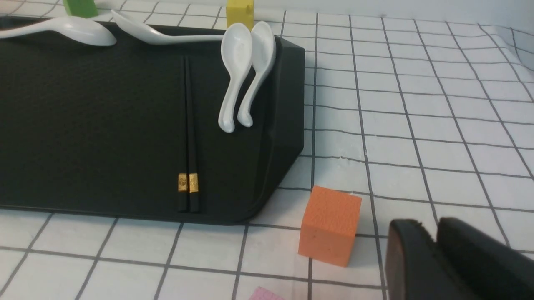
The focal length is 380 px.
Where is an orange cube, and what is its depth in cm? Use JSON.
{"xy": [330, 225], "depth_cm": 23.6}
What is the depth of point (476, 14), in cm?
53.4
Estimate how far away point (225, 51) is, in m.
0.412
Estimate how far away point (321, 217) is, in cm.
24.1
